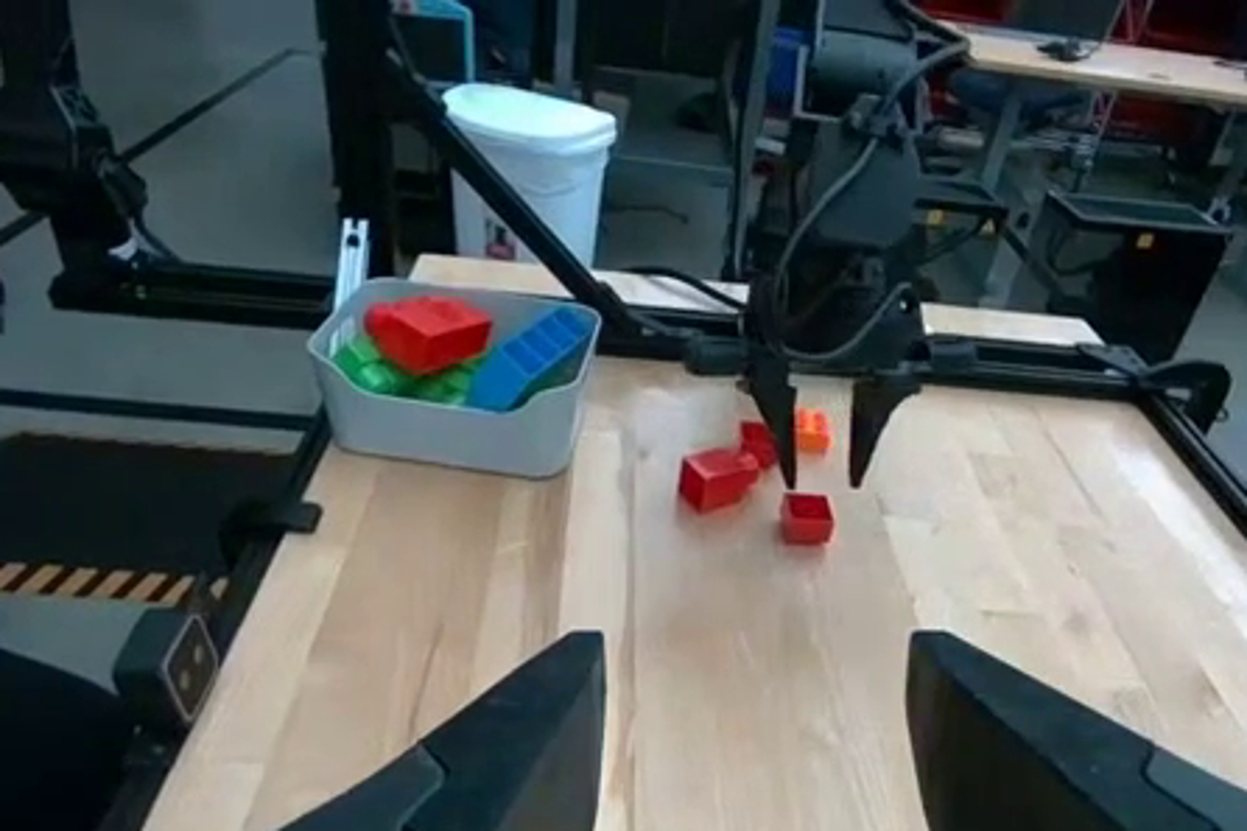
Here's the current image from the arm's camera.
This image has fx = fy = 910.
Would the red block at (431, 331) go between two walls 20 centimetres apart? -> Yes.
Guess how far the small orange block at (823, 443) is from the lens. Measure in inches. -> 28.9 inches.
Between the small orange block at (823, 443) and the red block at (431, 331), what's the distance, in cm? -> 31.5 centimetres.
